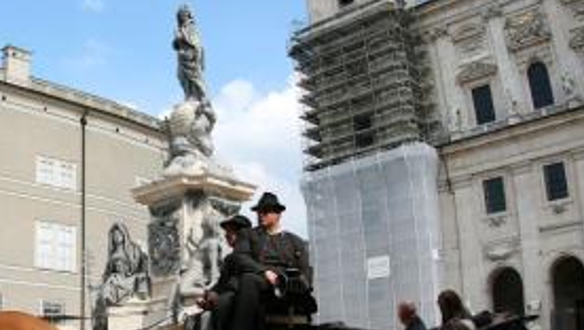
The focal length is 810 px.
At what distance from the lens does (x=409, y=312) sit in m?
8.24

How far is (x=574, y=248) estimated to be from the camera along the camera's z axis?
39896mm

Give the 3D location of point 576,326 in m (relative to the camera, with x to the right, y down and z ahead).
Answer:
(13.25, 7.70, 40.83)

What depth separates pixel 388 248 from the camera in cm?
4083

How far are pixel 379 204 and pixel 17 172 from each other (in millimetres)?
18743

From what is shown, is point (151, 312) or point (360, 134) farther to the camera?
point (360, 134)

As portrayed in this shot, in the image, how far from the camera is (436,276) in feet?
132

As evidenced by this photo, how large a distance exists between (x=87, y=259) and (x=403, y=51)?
20411mm

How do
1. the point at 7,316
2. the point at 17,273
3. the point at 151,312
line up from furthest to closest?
1. the point at 17,273
2. the point at 151,312
3. the point at 7,316

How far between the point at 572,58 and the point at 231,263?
39781mm

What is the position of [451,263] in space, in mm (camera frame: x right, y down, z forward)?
(7860, 4968, 42310)

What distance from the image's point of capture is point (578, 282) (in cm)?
4181

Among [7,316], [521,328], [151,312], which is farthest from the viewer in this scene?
[151,312]

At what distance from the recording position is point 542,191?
41421 millimetres

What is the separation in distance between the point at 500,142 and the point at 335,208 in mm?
8749

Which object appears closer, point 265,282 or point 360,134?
point 265,282

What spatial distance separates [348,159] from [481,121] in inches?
285

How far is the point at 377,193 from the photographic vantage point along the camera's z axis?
4220 cm

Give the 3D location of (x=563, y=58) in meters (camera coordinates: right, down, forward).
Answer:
(13.24, -5.28, 42.82)

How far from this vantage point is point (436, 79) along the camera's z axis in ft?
151

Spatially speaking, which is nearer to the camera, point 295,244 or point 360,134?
point 295,244

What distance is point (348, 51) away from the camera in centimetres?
4642

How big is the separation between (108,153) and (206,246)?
32.9 meters
